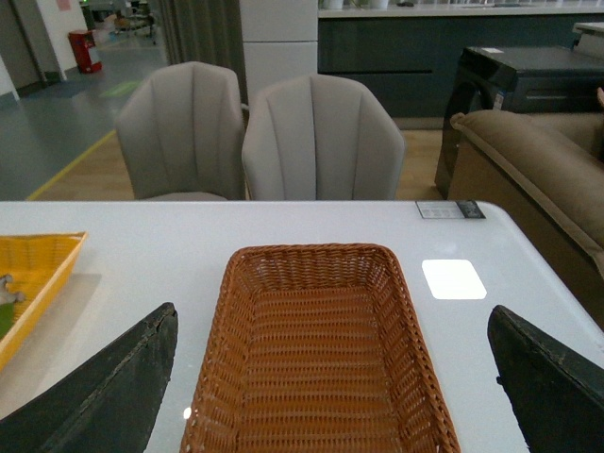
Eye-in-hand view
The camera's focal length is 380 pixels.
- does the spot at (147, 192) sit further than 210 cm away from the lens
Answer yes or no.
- No
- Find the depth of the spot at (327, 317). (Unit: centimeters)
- It's roughly 53.2 cm from the lens.
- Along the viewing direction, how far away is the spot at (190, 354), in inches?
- 19.4 in.
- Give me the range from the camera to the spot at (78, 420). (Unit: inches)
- Close to 2.4 in.
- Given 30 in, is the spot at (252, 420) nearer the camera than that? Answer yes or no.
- Yes
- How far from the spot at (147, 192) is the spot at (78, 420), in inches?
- Around 59.4 in, point to point.
